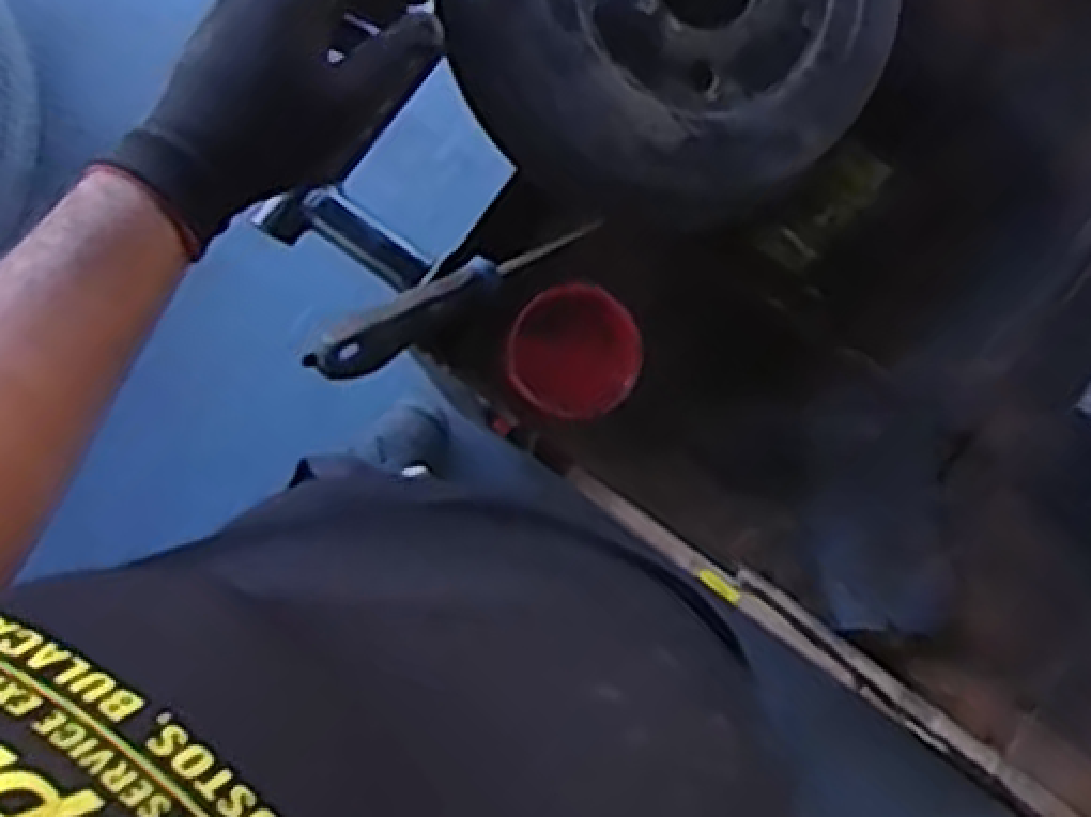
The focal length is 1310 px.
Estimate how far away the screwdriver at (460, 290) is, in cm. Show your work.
Edges: (344, 380), (593, 221)
Physical size parallel to the image plane ≈ 14.6 cm
Size in pixels = sqrt((593 - 344)^2 + (380 - 221)^2) = 295 px
Depth = focal length * physical size / size in pixels = 1310 * 14.6 / 295 = 64.8 cm
